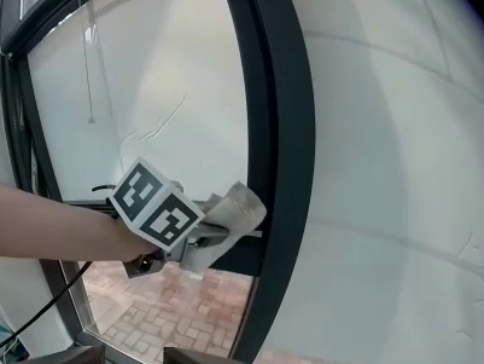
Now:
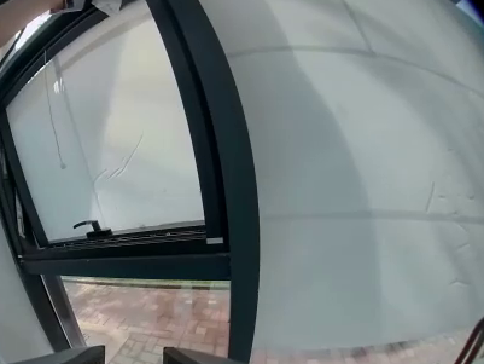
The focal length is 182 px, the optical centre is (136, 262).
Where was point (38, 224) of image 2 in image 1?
[53, 182]
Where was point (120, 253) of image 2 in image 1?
hidden
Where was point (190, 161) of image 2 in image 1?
[235, 136]
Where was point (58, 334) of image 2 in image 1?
[66, 298]
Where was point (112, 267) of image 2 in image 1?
hidden
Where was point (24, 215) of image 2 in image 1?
[39, 172]
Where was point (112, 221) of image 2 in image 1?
hidden
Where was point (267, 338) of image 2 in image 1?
[275, 336]
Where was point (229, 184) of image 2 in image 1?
[284, 175]
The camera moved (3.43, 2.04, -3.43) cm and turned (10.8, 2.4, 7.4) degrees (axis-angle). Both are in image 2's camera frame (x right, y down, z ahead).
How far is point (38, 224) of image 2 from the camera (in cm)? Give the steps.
In image 1: (53, 182)
Lens distortion: too large to triangulate
Depth by eye: about 78.0 cm
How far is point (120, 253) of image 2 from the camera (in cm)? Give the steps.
In image 1: hidden, so can't triangulate
Depth by eye: about 47.2 cm
